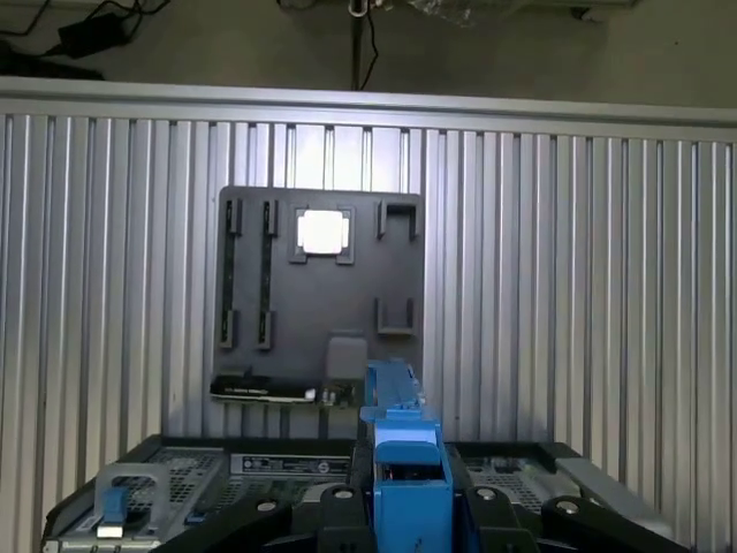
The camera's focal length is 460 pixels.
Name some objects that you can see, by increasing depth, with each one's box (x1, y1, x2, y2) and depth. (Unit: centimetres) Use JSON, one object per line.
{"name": "dark gray plastic tray", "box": [214, 187, 424, 381], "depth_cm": 44.9}
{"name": "black power adapter", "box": [54, 13, 129, 59], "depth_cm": 125.9}

